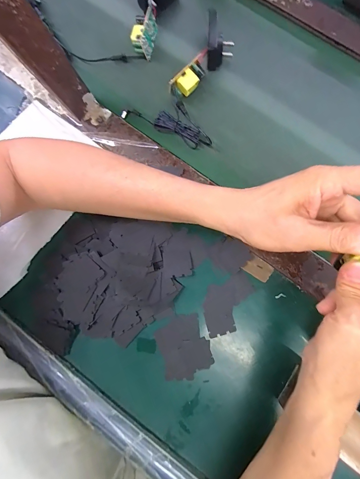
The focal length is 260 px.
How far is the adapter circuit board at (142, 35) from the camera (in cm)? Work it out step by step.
Endpoints: (151, 3), (139, 54)
Physical span ≈ 8.0 cm
Apparent span = sqrt((151 - 139)^2 + (54 - 3)^2) = 52 px
Distance from the camera = focal length * physical span / apparent span = 260 * 8.0 / 52 = 40.0 cm
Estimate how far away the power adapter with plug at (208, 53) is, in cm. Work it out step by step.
Endpoints: (216, 11), (172, 92)
Physical span ≈ 13.7 cm
Apparent span = sqrt((216 - 172)^2 + (92 - 11)^2) = 92 px
Distance from the camera = focal length * physical span / apparent span = 260 * 13.7 / 92 = 38.7 cm
